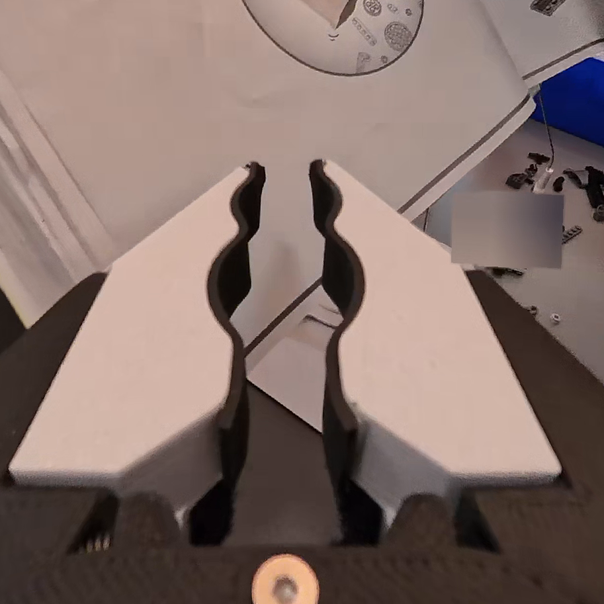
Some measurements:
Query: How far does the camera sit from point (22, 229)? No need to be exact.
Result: roughly 13 centimeters
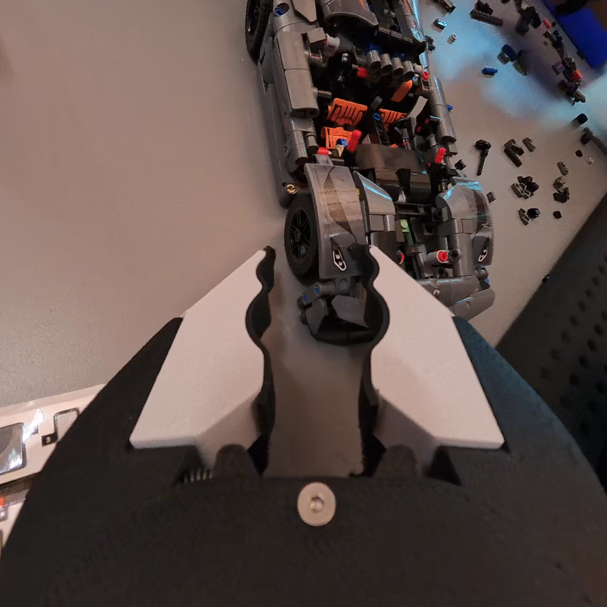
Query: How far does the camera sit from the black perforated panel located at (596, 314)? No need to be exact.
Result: roughly 26 centimeters
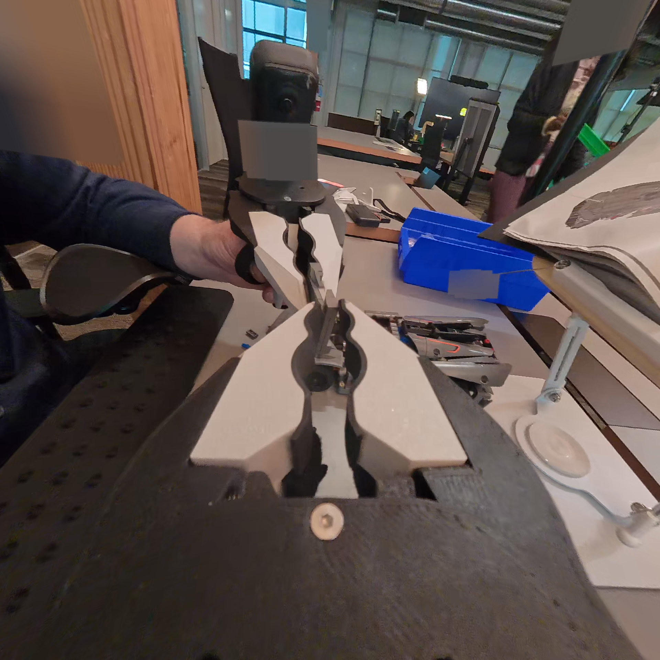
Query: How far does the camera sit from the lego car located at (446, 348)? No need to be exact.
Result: roughly 32 centimeters
